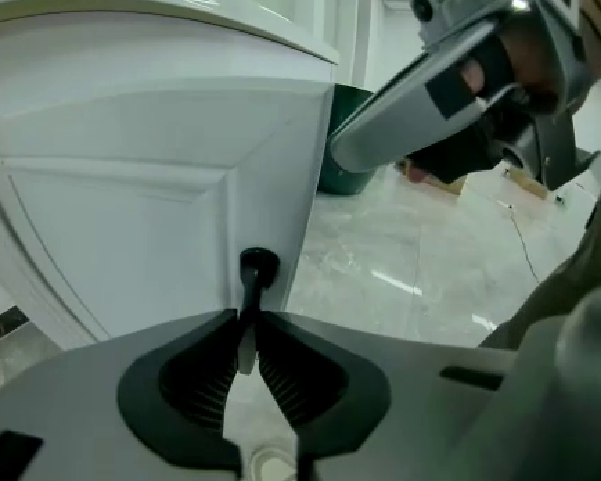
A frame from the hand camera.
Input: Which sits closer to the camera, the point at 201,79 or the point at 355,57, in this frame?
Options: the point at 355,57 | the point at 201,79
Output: the point at 201,79
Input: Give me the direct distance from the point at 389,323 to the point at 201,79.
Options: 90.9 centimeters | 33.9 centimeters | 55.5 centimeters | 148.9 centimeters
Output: 90.9 centimeters
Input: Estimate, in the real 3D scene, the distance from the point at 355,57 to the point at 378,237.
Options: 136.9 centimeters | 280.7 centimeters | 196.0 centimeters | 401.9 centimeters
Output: 280.7 centimeters
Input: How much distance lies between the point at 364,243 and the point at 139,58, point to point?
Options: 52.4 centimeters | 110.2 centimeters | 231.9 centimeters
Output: 110.2 centimeters
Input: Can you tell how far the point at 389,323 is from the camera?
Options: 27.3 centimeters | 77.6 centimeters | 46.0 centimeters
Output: 77.6 centimeters
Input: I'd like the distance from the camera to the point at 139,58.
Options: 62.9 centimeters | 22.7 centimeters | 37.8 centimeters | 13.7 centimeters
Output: 13.7 centimeters
